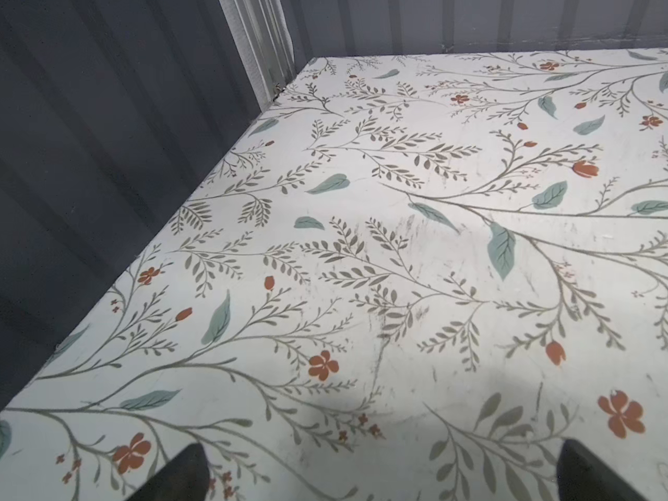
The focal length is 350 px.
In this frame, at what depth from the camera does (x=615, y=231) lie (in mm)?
177

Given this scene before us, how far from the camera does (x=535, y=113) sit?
10.29 inches

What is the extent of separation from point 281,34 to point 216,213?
0.26 metres

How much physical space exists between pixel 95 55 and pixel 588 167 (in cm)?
36.2

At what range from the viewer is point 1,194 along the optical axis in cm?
25.4

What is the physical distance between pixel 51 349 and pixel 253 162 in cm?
19.4

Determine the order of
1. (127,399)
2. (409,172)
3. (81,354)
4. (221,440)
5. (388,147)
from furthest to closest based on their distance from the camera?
1. (388,147)
2. (409,172)
3. (81,354)
4. (127,399)
5. (221,440)

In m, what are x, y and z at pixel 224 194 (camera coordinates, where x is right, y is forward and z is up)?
(-0.082, 0.284, 0.040)

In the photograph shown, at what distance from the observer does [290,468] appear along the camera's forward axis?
14.6 cm

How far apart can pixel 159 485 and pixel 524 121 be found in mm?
292

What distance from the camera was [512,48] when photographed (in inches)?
13.70

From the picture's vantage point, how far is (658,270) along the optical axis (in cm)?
15.6

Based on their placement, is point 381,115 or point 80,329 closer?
point 80,329

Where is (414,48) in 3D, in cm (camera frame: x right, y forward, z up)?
(9.2, 38.8, 21.0)

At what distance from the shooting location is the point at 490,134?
256mm

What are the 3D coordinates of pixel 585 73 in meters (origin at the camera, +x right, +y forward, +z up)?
(0.219, 0.283, 0.144)

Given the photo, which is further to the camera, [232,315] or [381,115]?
[381,115]

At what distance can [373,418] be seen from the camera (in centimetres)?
14.9

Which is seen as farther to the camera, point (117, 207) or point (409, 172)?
point (117, 207)

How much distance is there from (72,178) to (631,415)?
36.5 cm

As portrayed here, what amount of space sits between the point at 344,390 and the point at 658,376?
0.13m

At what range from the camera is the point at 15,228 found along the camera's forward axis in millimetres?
261

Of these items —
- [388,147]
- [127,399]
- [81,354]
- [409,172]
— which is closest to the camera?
[127,399]
